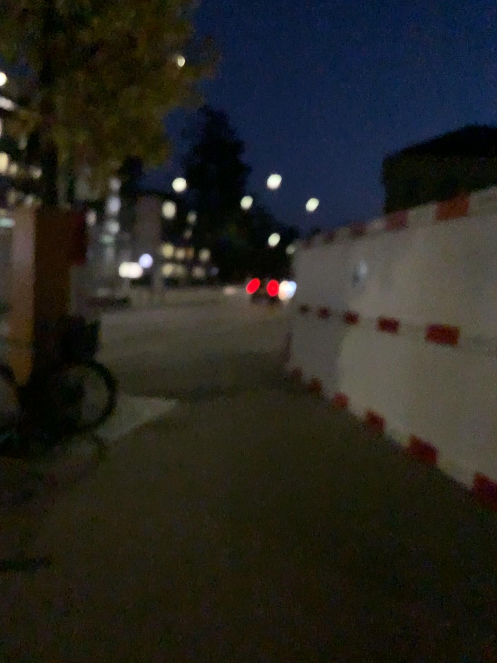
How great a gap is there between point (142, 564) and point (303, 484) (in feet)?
4.89

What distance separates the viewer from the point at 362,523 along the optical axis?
3.30 meters

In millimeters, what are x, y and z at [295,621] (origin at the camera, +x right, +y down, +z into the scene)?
(195, 1220, 2318)

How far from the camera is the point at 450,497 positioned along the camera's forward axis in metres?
3.82

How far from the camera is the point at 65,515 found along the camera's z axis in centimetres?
323

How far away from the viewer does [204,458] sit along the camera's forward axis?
4375mm

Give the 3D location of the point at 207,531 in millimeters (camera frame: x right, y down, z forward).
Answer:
(-223, 1137, 3109)

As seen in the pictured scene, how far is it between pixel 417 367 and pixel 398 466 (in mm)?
953

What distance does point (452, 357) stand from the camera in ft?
14.3

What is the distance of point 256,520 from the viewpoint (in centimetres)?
327

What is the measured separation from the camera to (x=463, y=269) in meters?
4.25

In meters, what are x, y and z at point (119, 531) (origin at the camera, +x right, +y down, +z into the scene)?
(-0.70, 1.12, 3.06)

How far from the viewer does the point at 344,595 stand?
252 cm

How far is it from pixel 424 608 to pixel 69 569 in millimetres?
1614

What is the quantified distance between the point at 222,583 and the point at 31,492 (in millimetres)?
1580

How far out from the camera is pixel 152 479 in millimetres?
3859
